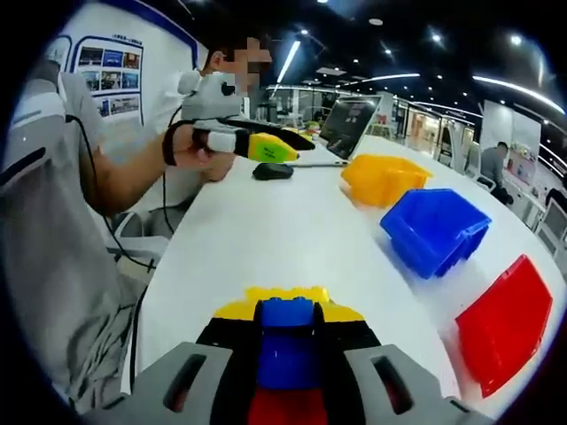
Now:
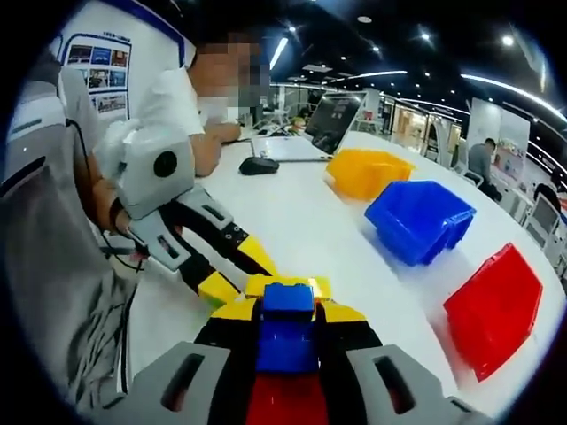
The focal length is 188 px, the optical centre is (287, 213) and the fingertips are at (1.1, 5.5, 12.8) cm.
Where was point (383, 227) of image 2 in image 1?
[398, 238]
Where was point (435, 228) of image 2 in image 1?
[450, 240]
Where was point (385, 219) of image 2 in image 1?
[401, 229]
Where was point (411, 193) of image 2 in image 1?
[427, 202]
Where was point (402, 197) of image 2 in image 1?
[418, 206]
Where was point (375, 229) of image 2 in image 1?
[390, 239]
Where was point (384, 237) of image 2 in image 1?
[398, 248]
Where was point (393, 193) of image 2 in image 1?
[409, 202]
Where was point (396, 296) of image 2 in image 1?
[408, 308]
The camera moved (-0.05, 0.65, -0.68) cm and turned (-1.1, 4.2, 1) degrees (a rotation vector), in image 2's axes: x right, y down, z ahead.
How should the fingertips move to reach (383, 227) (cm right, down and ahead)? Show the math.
In image 1: (398, 238)
Lens distortion: too large to triangulate
Depth ~ 23.0 cm
Right of the camera ~ 13.0 cm
Down from the camera ~ 2.0 cm
Offset = (right, down, depth) - fingertips = (13.0, 2.0, 23.0) - (1.1, 5.5, 12.8) = (11.9, -3.5, 10.2) cm
Between the fingers? no
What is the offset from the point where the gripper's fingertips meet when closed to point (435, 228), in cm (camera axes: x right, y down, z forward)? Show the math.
In image 1: (450, 240)
Lens distortion: too large to triangulate
Depth ~ 16.8 cm
Right of the camera ~ 17.3 cm
Down from the camera ~ 1.8 cm
Offset = (right, down, depth) - fingertips = (17.3, 1.8, 16.8) - (1.1, 5.5, 12.8) = (16.2, -3.7, 4.0) cm
Between the fingers? no
